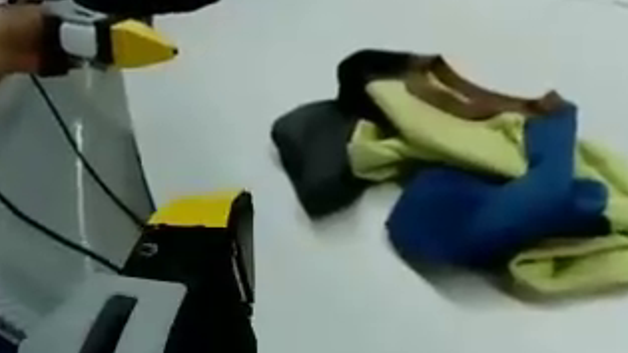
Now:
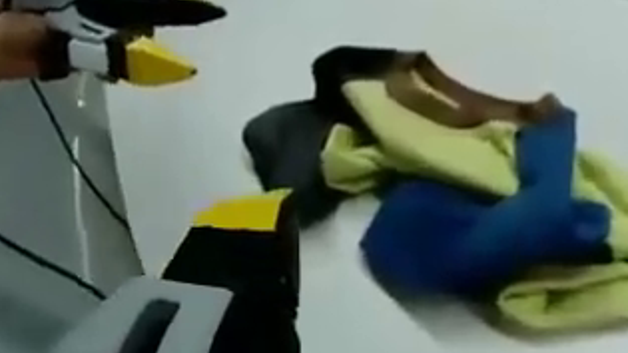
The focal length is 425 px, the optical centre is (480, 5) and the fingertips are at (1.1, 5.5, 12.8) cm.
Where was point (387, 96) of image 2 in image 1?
[408, 94]
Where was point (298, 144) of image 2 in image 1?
[324, 139]
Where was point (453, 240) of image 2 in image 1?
[469, 217]
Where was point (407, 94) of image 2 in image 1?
[426, 92]
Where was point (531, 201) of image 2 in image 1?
[537, 181]
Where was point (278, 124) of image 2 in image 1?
[305, 121]
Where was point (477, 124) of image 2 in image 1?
[489, 117]
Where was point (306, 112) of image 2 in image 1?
[330, 110]
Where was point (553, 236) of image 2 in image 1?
[556, 210]
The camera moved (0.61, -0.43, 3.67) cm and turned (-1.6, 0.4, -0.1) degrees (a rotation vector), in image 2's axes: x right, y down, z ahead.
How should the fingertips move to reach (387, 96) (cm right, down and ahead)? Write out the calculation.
In image 1: (408, 94)
Lens distortion: small
Corrected for the turn = (408, 94) rotated by (1.6, -0.4, 0.1) degrees = (405, 82)
Shift in x = 405 - 387 = 18 px
Pixels from centre = 405 - 480 = -75 px
Depth = (focal length * move right - pixels from centre * move ahead) / shift = (425 * 0.61 - (-75) * 3.67) / 18 = (259.25 - (-275.25)) / 18 = 534.5 / 18 = 29.7 cm
Right of the camera ~ -6.7 cm
Down from the camera ~ 6.6 cm
Offset = (right, down, depth) - fingertips = (-6.7, 6.6, 29.7) - (1.1, 5.5, 12.8) = (-7.8, 1.1, 16.9) cm
Would closing now pinch that exact spot? no
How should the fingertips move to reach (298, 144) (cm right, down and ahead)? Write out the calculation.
In image 1: (324, 139)
Lens distortion: too large to triangulate
Estimated depth ~ 27.8 cm
Right of the camera ~ -13.4 cm
Down from the camera ~ 10.1 cm
Offset = (right, down, depth) - fingertips = (-13.4, 10.1, 27.8) - (1.1, 5.5, 12.8) = (-14.5, 4.6, 15.0) cm
Would closing now pinch that exact spot? no
